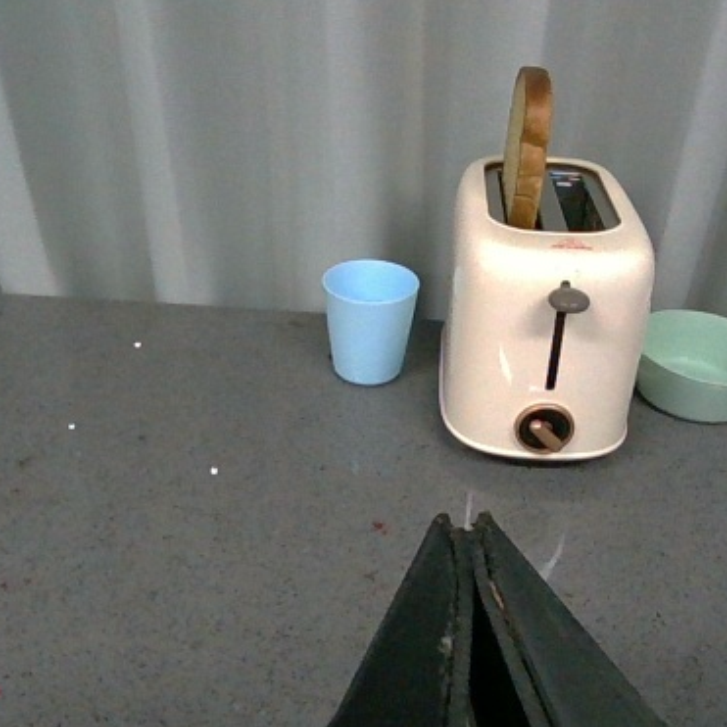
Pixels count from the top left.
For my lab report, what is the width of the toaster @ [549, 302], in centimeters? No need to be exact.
13cm
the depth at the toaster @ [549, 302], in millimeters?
457mm
